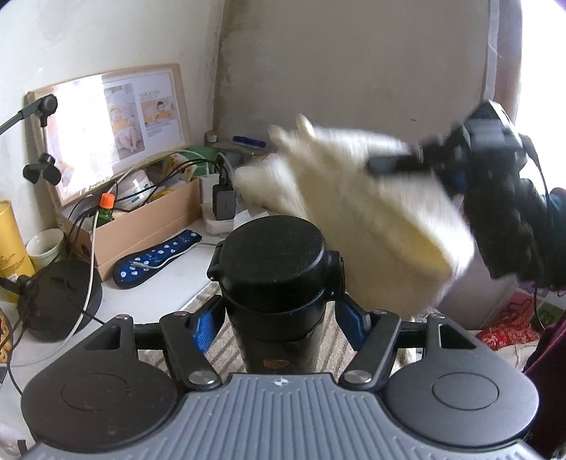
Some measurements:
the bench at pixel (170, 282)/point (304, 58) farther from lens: Point (304, 58).
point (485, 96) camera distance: 403mm.
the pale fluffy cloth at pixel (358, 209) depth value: 162mm.
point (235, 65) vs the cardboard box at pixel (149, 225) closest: The cardboard box at pixel (149, 225).
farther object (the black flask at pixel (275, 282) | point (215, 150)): Point (215, 150).
